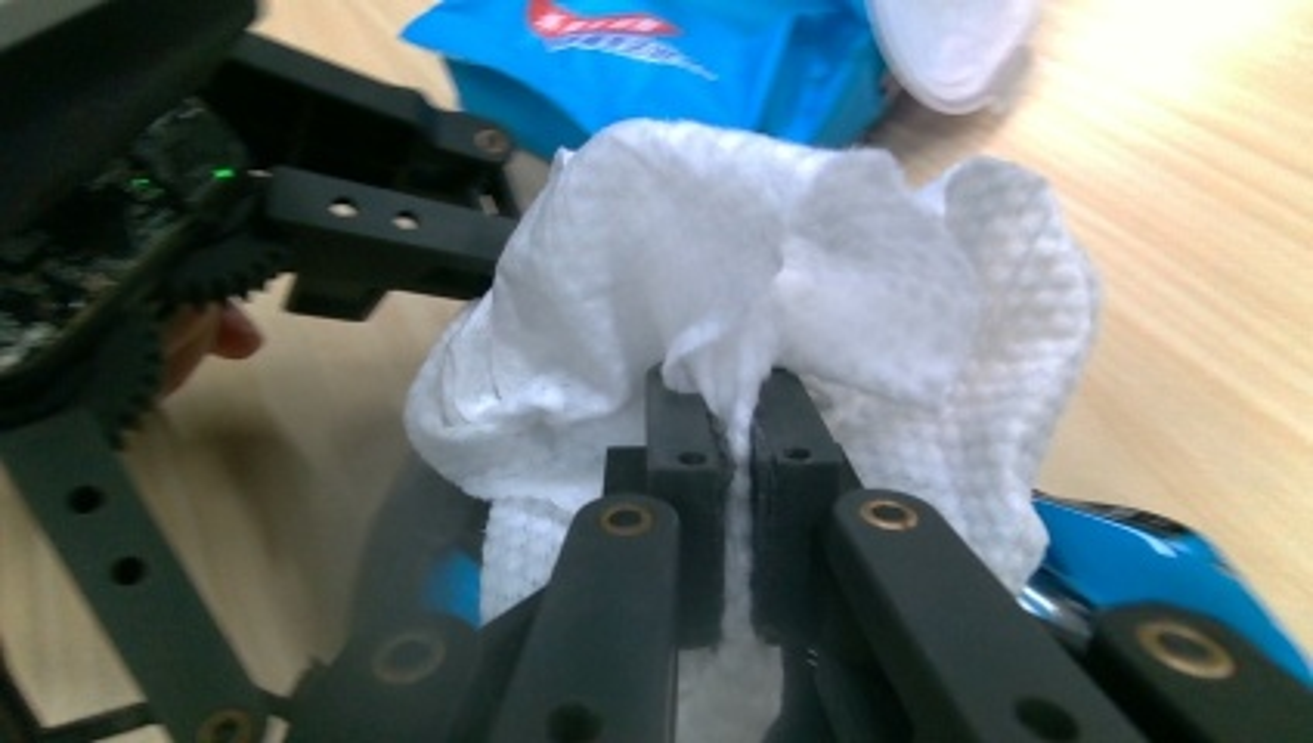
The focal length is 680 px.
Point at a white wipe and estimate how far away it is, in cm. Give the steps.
Pixel: (741, 264)
Edges: (420, 378), (1090, 338)
Apparent span = √((1090 − 420)² + (378 − 338)²) = 671 px
Real span ≈ 9.7 cm
Distance from the camera = focal length × real span ÷ apparent span = 680 × 9.7 ÷ 671 = 9.8 cm
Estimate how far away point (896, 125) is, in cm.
21.0
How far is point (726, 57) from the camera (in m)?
0.173
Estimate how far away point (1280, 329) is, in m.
0.155
